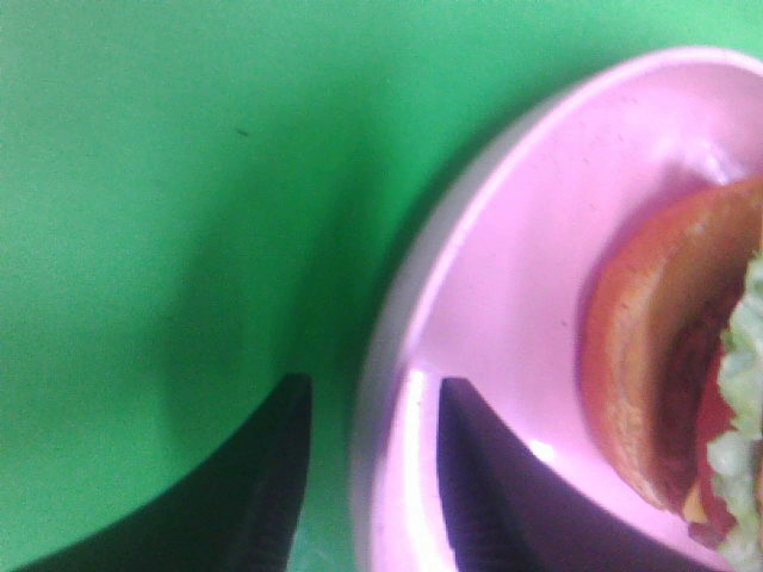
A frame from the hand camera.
Move the end effector until it points at the pink plate at (537, 238) — how far in each direction, sideways and vertical? [inches] Reply in plain English.
Answer:
1.5 inches to the right and 1.0 inches up to line up with the pink plate at (537, 238).
For alignment with the burger at (668, 359), is a rightward move of the end effector required? Answer yes or no.
Answer:
Yes.
How far does the camera sit from the pink plate at (537, 238)? [inches] Reply in plain English.
Answer:
Looks like 5.7 inches.
